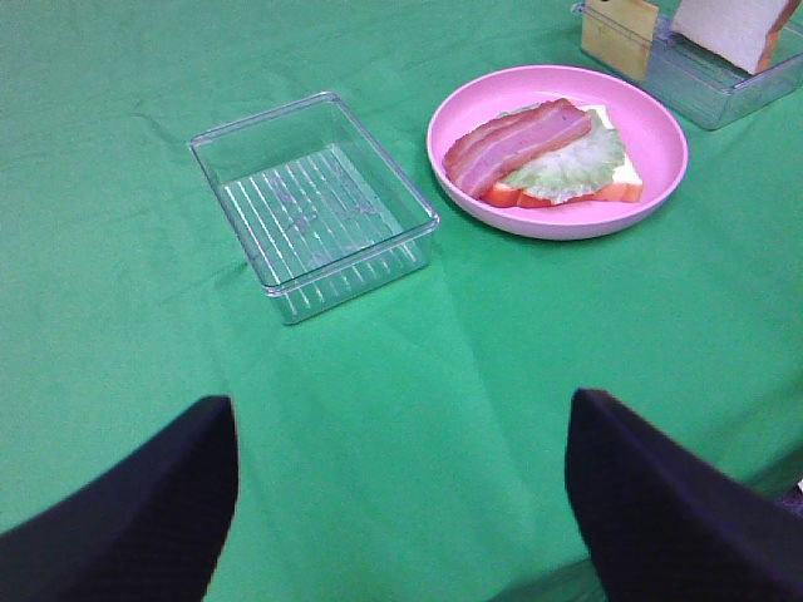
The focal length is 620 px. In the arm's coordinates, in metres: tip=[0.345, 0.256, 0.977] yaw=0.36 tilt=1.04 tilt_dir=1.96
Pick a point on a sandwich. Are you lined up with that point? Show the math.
Sandwich: at (550, 153)
Where the gripper would land if lowered straight down: below the image
Gap right in the image ≈ 0.118 m
Gap up in the image ≈ 0.342 m
Image right, in the arm's axes = (cos(yaw), sin(yaw)) = (cos(0.36), sin(0.36)) = (0.936, 0.352)
Image up, in the arm's axes = (-sin(yaw), cos(yaw)) = (-0.352, 0.936)
Move = gap right × image right + gap up × image up = 0.118 × (0.936, 0.352) + 0.342 × (-0.352, 0.936) = (-0.010, 0.362) m
New position = tip + move = (0.345, 0.256) + (-0.010, 0.362) = (0.335, 0.618) m
Distance to move = √((-0.010)² + 0.362²) = 0.362 m
Lined up (within 0.02 m)? 0.362 ≥ 0.02, so no
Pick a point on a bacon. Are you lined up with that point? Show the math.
Bacon: at (494, 149)
Where the gripper would land if lowered straight down: below the image
Gap right in the image ≈ 0.074 m
Gap up in the image ≈ 0.343 m
Image right, in the arm's axes = (cos(yaw), sin(yaw)) = (cos(0.36), sin(0.36)) = (0.936, 0.352)
Image up, in the arm's axes = (-sin(yaw), cos(yaw)) = (-0.352, 0.936)
Move = gap right × image right + gap up × image up = 0.074 × (0.936, 0.352) + 0.343 × (-0.352, 0.936) = (-0.051, 0.347) m
New position = tip + move = (0.345, 0.256) + (-0.051, 0.347) = (0.294, 0.603) m
Distance to move = √((-0.051)² + 0.347²) = 0.351 m
Lined up (within 0.02 m)? 0.351 ≥ 0.02, so no
